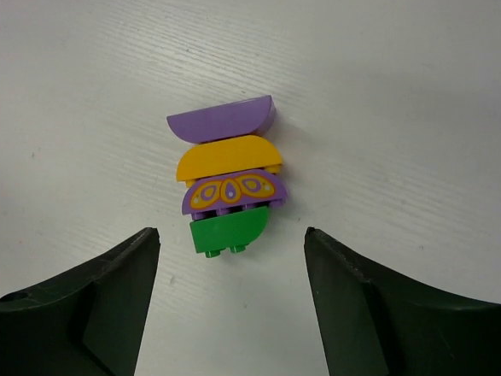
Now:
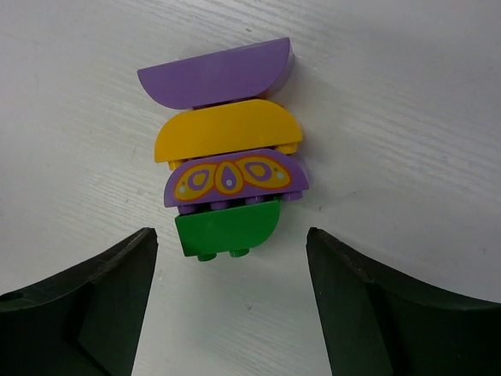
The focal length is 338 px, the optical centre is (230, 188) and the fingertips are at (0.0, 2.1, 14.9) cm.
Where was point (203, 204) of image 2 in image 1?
[211, 211]
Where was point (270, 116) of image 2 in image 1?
[259, 145]
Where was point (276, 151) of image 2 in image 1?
[264, 171]
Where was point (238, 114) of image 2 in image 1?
[237, 145]
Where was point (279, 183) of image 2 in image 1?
[266, 193]
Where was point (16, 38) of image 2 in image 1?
[71, 97]
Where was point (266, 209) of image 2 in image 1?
[258, 213]
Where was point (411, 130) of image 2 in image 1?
[360, 159]
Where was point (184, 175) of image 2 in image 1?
[198, 190]
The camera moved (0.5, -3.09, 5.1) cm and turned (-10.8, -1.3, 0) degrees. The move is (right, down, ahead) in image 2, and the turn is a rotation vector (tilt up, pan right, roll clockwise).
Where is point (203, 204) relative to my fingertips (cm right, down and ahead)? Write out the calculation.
Match in image 1: (211, 211)
Lens distortion: small
Corrected for the turn = (211, 211) rotated by (10.8, 1.3, 0) degrees = (219, 147)
Parallax in y = 147 - 204 = -57 px
Pixels from centre = 147 - 188 = -41 px
Depth = (focal length * move down - pixels from centre * move ahead) / parallax = (338 * (-3.09) - (-41) * 5.1) / (-57) = (-1044.42 - (-209.1)) / (-57) = -835.32 / (-57) = 14.7 cm
Right of the camera = (x - centre x) * depth / focal length = (203 - 230) * 14.7 / 338 = -1.2 cm
Down from the camera = (y - centre y) * depth / focal length = (204 - 188) * 14.7 / 338 = 0.7 cm
From the fingertips = (right, down, depth) - fingertips = (-1.2, 0.7, 14.7) - (0.0, 2.1, 14.9) = (-1.2, -1.4, -0.2) cm
Would the fingertips close on that exact spot? maybe
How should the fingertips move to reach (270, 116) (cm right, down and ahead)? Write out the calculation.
Match in image 1: (259, 145)
Lens distortion: small
Corrected for the turn = (259, 145) rotated by (10.8, 1.3, 0) degrees = (268, 78)
Parallax in y = 78 - 116 = -38 px
Pixels from centre = 78 - 188 = -110 px
Depth = (focal length * move down - pixels from centre * move ahead) / parallax = (338 * (-3.09) - (-110) * 5.1) / (-38) = (-1044.42 - (-561)) / (-38) = -483.42 / (-38) = 12.7 cm
Right of the camera = (x - centre x) * depth / focal length = (270 - 230) * 12.7 / 338 = 1.5 cm
Down from the camera = (y - centre y) * depth / focal length = (116 - 188) * 12.7 / 338 = -2.7 cm
From the fingertips = (right, down, depth) - fingertips = (1.5, -2.7, 12.7) - (0.0, 2.1, 14.9) = (1.5, -4.8, -2.2) cm
Would the fingertips close on that exact spot? no
